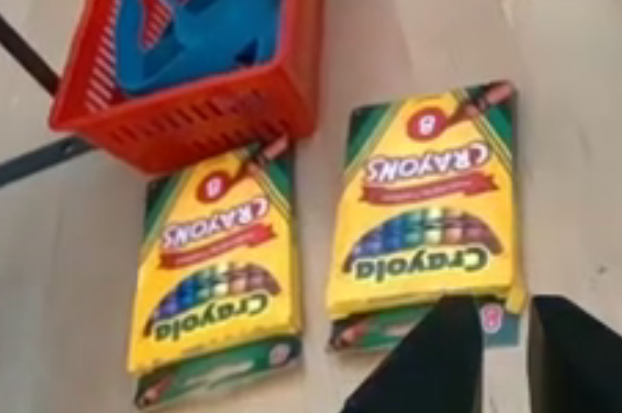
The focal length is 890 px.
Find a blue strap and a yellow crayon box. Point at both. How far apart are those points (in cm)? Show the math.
Blue strap: pixel (221, 34), depth ≈ 39.4 cm
Yellow crayon box: pixel (422, 249), depth ≈ 30.9 cm
Gap across the image ≈ 12.4 cm
Depth gap = 39.4 − 30.9 = 8.5 cm
Distance = √(gap across the image² + depth gap²) = √(12.4² + 8.5²) = 15.0 cm
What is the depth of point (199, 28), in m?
0.405
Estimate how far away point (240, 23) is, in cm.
39.2
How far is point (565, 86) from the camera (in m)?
0.348
